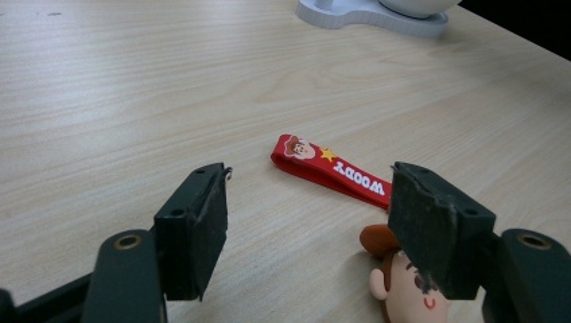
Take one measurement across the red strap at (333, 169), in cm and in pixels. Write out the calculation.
True size: about 1.7 cm
Edge pixels: (327, 186), (338, 157)
Size in pixels = sqrt((338 - 327)^2 + (186 - 157)^2) = 31 px
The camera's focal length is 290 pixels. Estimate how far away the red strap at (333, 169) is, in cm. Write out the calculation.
Distance from the camera = focal length * true size / size in pixels = 290 * 1.7 / 31 = 15.9 cm
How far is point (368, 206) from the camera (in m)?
0.160
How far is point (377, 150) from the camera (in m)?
0.196
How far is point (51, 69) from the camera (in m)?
0.180
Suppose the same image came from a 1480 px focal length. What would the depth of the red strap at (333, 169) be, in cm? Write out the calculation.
Distance from the camera = focal length * true size / size in pixels = 1480 * 1.7 / 31 = 81.2 cm
